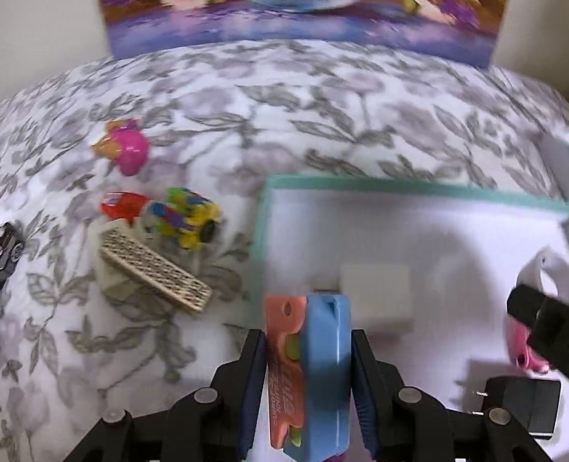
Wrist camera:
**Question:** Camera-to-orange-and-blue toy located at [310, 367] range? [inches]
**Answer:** 3.7 inches

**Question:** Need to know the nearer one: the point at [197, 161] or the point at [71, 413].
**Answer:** the point at [71, 413]

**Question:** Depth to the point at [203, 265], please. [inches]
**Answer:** 8.3 inches

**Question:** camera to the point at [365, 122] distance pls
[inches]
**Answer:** 10.7 inches

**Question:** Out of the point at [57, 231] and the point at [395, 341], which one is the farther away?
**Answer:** the point at [57, 231]

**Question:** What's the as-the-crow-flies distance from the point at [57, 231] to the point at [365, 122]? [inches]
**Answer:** 12.3 inches

